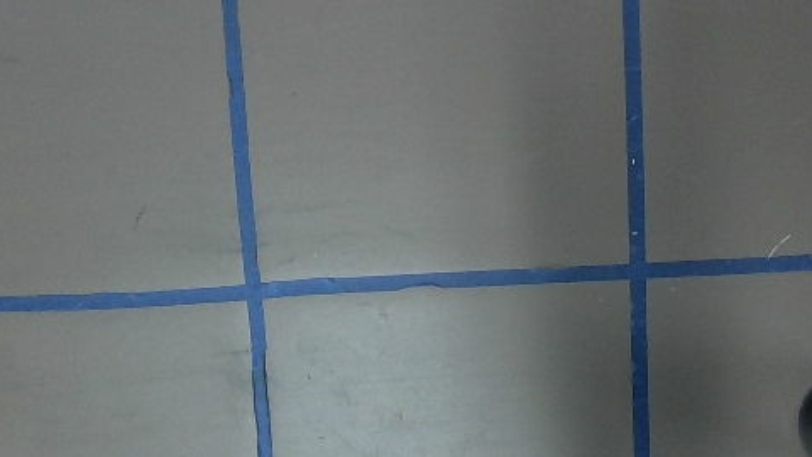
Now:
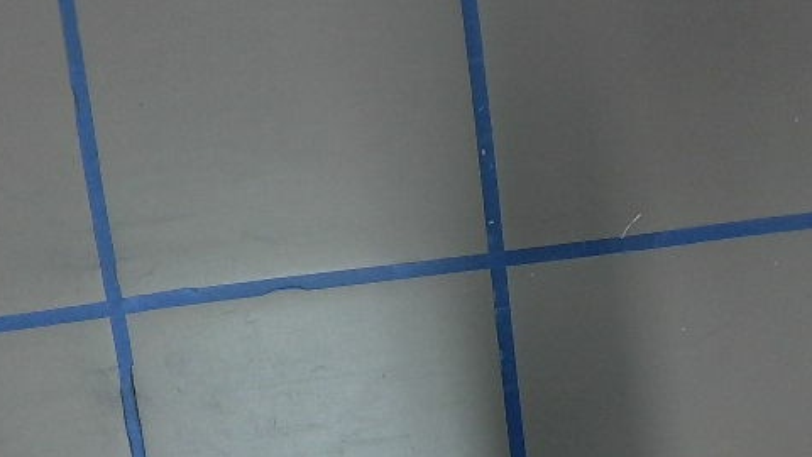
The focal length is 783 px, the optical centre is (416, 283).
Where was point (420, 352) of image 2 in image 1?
[551, 358]
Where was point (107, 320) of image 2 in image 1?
[244, 303]
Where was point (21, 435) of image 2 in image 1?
[152, 410]
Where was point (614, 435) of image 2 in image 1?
out of view
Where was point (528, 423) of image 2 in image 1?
[655, 438]
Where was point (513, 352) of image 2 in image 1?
[646, 366]
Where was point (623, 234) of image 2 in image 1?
[770, 254]
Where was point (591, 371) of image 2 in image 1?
[724, 390]
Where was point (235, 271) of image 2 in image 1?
[374, 264]
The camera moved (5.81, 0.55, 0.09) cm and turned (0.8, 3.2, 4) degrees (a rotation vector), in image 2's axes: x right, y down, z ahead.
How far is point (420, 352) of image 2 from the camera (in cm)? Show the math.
Same point in image 1: (551, 358)
Lens distortion: small
Without the rotation = (551, 358) rotated by (-0.8, -3.2, -4) degrees = (512, 360)
Disparity in x = 512 − 420 = 92 px
Pixels from centre = 512 − 416 = 96 px
Depth = (focal length × move right − pixels from centre × move ahead) / disparity = (783 × 5.81 − 96 × 0.09) / 92 = (4549.23 − 8.64) / 92 = 4540.59 / 92 = 49.4 cm
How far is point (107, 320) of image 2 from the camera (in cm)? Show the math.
Same point in image 1: (244, 303)
Lens distortion: small
Without the rotation = (244, 303) rotated by (-0.8, -3.2, -4) degrees = (200, 328)
Disparity in x = 200 − 107 = 93 px
Pixels from centre = 200 − 416 = -216 px
Depth = (focal length × move right − pixels from centre × move ahead) / disparity = (783 × 5.81 − (-216) × 0.09) / 93 = (4549.23 − (-19.44)) / 93 = 4568.67 / 93 = 49.1 cm
